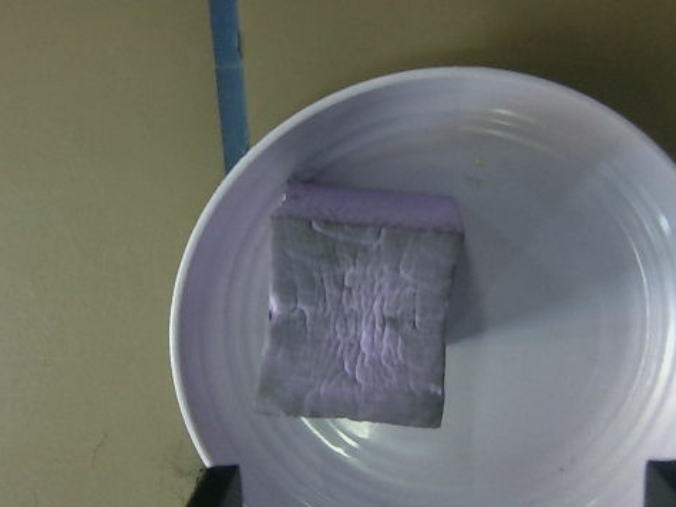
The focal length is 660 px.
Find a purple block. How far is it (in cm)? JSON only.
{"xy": [362, 321], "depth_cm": 19.8}
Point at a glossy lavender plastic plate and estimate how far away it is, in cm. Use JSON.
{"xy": [611, 368], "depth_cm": 25.3}
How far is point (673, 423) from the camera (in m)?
0.244
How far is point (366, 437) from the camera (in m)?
0.262
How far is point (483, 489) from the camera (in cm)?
26.5
